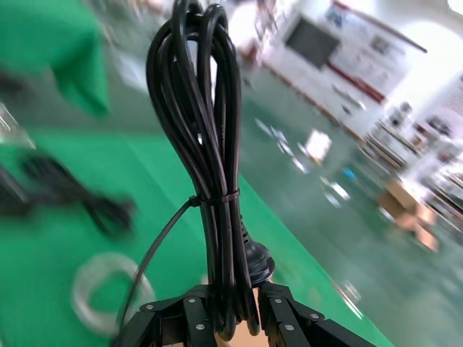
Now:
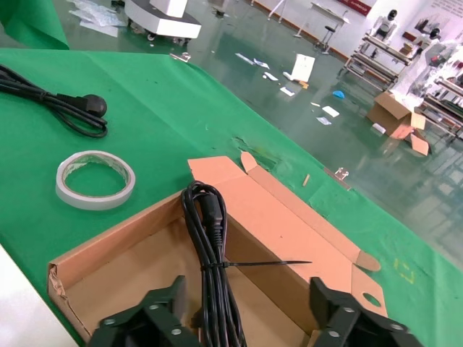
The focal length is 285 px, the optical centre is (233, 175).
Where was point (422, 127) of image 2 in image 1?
[427, 219]
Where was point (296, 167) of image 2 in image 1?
[303, 279]
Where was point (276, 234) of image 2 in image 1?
out of view
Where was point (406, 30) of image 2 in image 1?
[416, 121]
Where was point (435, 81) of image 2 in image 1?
[442, 174]
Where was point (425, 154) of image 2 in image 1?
[431, 248]
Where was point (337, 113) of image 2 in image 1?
[345, 192]
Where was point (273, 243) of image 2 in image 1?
out of view
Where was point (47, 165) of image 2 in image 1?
[73, 270]
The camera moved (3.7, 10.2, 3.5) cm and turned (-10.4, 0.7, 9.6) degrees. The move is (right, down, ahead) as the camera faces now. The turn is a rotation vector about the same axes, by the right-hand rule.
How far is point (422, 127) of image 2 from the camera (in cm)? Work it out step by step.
In image 1: (427, 219)
Lens distortion: small
With the camera's turn undone = (427, 219) rotated by (10.4, -0.7, -9.6) degrees = (422, 135)
Parallax in y = 135 − 127 = 8 px, too small to triangulate
Depth ≈ 358.7 cm
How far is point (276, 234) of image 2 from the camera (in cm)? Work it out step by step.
In image 1: out of view, so can't triangulate
Depth ≈ 38.1 cm
